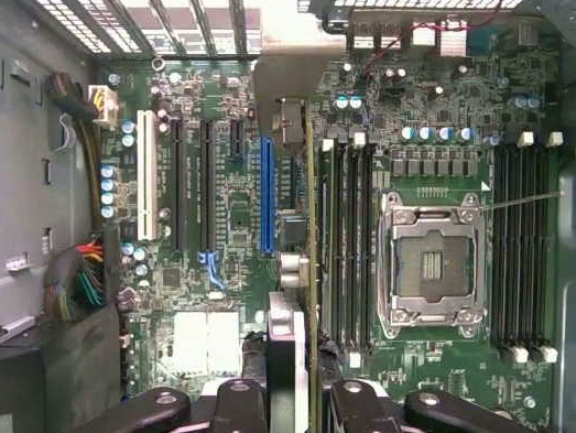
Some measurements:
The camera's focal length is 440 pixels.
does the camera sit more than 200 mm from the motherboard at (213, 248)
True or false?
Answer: True
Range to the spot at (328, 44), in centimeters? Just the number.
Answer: 11.9
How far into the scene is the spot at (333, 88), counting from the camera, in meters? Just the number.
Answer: 0.303
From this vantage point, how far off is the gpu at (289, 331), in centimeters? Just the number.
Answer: 13.1
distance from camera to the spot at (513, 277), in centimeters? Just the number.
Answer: 31.3
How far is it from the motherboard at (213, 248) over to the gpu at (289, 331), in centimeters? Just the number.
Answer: 17.7
